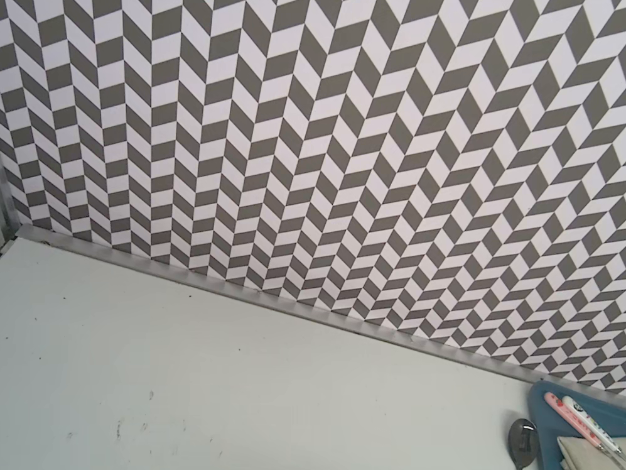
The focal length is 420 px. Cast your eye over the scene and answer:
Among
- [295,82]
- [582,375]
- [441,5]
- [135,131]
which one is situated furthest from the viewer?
[582,375]

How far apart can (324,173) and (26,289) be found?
363mm

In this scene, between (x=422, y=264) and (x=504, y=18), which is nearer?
(x=504, y=18)

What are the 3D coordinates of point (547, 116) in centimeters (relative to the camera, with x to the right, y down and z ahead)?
(21.2, -10.0, 39.5)

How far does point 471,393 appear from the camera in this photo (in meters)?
0.561

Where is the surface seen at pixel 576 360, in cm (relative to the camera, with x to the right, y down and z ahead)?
(37.1, 16.7, 59.9)

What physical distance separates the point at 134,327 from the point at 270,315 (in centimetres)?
16.8

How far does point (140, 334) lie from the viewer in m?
0.471

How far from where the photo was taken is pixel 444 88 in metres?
0.386

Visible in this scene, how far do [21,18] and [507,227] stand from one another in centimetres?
51.1

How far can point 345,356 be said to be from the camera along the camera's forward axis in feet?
1.772

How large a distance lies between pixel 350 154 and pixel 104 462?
0.363 metres

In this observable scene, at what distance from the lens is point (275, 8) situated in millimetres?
352

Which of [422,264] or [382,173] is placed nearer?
[382,173]

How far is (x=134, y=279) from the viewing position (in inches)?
20.48

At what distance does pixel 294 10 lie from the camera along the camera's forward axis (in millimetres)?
353

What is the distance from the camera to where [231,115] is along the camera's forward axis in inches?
16.20

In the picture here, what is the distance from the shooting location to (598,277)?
508 millimetres

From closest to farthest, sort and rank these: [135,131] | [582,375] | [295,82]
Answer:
[295,82], [135,131], [582,375]

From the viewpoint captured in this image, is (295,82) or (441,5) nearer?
(441,5)

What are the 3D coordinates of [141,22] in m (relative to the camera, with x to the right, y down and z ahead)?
(-0.147, -0.169, 0.366)

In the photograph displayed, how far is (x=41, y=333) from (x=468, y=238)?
19.00 inches

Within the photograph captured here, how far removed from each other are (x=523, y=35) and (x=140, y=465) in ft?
1.602
